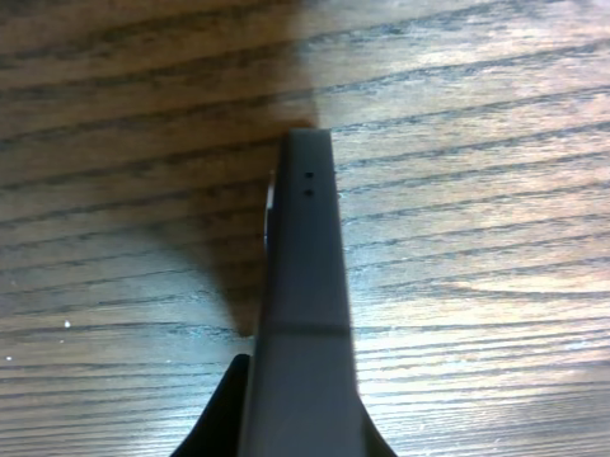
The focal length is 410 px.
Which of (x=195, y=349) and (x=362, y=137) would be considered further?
(x=195, y=349)

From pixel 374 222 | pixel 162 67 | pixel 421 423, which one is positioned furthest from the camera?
pixel 421 423

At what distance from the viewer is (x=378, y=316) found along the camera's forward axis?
10.5 cm

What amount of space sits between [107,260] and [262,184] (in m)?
0.04

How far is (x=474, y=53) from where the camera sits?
0.07 meters

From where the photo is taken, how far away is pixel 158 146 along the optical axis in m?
0.07

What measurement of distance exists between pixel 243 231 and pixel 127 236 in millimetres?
23

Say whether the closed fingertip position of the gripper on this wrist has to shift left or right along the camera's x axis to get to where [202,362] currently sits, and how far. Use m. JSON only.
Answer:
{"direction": "left", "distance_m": 0.017}

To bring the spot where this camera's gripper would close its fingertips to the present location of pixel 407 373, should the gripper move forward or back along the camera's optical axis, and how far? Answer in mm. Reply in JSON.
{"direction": "forward", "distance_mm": 28}

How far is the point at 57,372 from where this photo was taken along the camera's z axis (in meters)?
0.10

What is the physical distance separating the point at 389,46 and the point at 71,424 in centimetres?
12.6

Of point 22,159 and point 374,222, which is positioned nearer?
point 22,159

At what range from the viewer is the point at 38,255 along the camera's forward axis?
0.08m

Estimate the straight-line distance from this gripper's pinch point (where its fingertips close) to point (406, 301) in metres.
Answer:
0.04

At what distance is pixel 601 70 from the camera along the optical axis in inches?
2.98

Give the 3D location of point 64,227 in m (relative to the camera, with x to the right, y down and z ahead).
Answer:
(-0.046, 0.000, 0.075)

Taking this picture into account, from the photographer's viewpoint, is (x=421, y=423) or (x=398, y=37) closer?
(x=398, y=37)

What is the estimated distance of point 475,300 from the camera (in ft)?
0.35

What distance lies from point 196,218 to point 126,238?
0.048 ft

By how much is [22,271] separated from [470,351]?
0.12 m

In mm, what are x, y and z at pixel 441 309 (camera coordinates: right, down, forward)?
(34, 20, 108)

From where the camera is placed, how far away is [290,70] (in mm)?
66

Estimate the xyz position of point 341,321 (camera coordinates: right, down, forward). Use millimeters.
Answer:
(4, 12, 53)

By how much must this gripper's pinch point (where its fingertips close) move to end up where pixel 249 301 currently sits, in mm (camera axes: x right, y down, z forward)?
(-4, -17, 0)

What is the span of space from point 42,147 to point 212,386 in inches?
2.98

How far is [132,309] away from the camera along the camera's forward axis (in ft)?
0.30

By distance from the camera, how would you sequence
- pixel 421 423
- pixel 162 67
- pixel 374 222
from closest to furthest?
pixel 162 67, pixel 374 222, pixel 421 423
